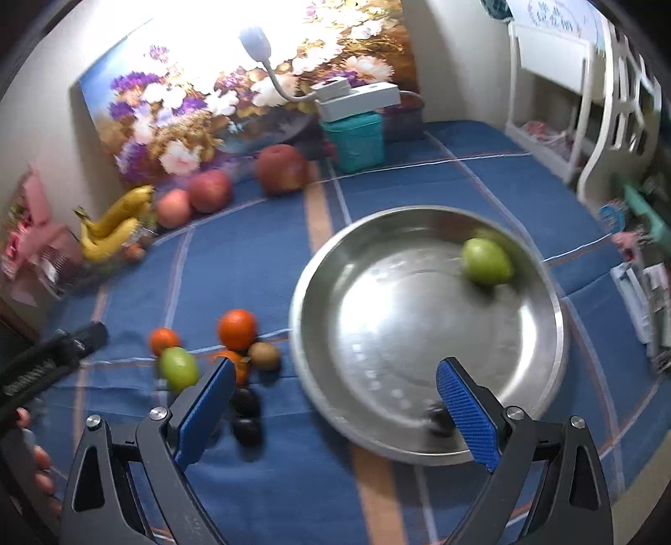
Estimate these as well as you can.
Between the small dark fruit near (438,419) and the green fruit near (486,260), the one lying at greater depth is the green fruit.
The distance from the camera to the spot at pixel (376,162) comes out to 35.5 cm.
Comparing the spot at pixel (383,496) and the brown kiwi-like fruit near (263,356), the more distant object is the brown kiwi-like fruit near (263,356).
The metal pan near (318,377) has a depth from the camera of 17.9 cm.
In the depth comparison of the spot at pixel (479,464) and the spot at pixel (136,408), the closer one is the spot at pixel (479,464).
